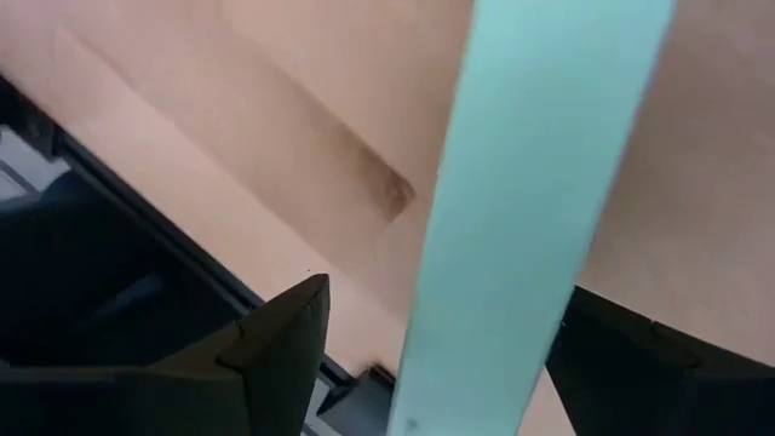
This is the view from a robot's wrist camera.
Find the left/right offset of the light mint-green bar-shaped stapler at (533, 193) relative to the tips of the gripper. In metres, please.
Looks like 0.011 metres right.
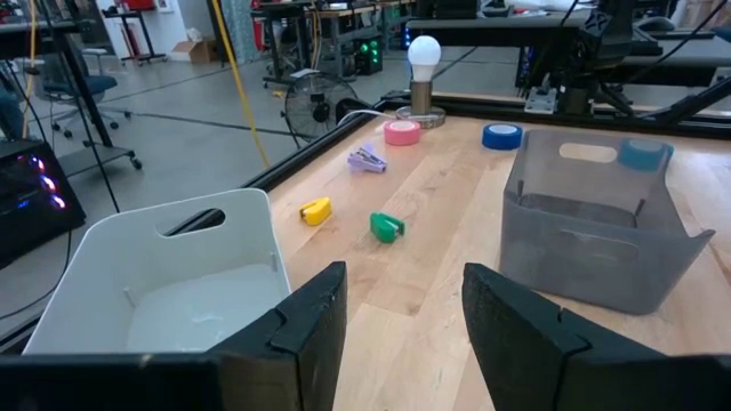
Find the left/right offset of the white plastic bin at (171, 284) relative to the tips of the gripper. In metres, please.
Looks like 0.191 metres left.
